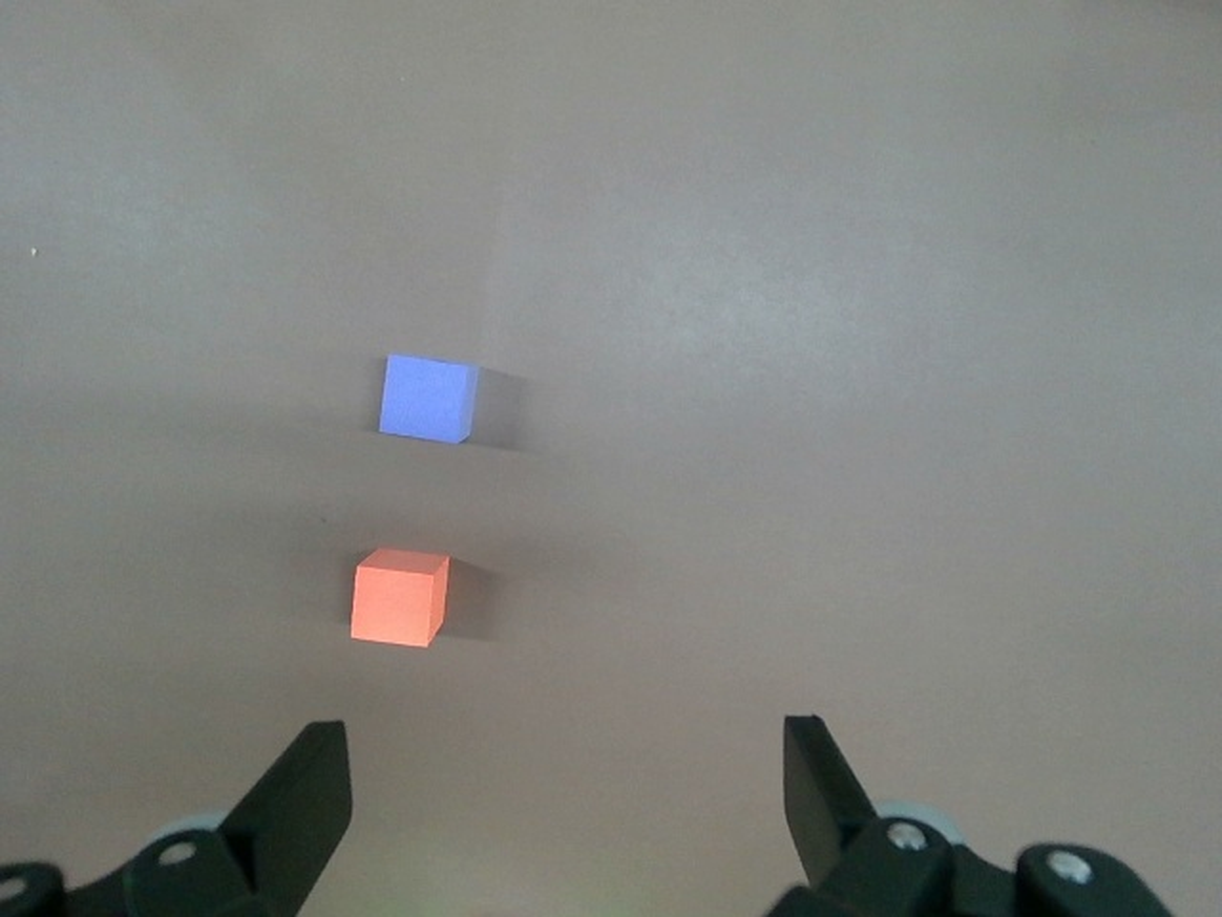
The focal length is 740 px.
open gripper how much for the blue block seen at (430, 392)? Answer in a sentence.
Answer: From the image, the width of the blue block seen at (430, 392) is estimated at 6.5 centimetres.
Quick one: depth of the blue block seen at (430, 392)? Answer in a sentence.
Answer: The camera sees the blue block seen at (430, 392) at a depth of 55.7 centimetres.
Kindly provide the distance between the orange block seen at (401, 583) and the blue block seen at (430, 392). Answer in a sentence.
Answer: The straight-line distance between the orange block seen at (401, 583) and the blue block seen at (430, 392) is 15.4 centimetres.
